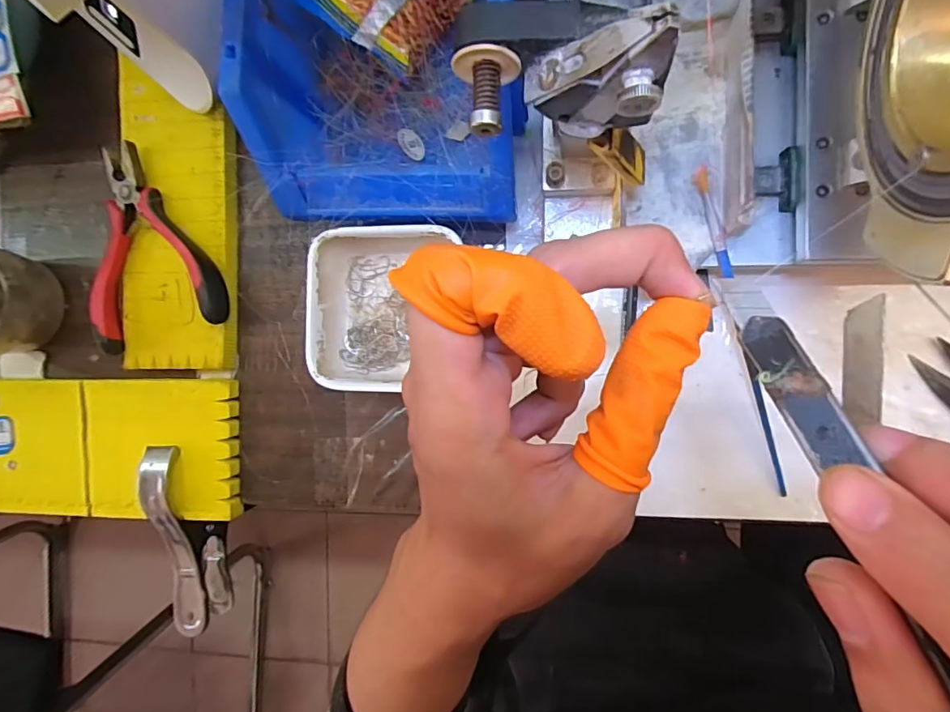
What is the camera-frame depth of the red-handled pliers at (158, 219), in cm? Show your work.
Opposite edges: (121, 141), (121, 355)
Physical span across the line of sight ≈ 11.9 cm
Span in pixels = 355 − 141 = 214 px
Focal length ≈ 500 px
Depth = focal length × physical span ÷ span in pixels = 500 × 11.9 ÷ 214 = 27.8 cm
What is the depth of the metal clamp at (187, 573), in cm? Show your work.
Opposite edges: (150, 447), (201, 632)
Physical span across the line of sight ≈ 11.5 cm
Span in pixels = √((201 − 150)² + (632 − 447)²) = 192 px
Depth = focal length × physical span ÷ span in pixels = 500 × 11.5 ÷ 192 = 29.9 cm
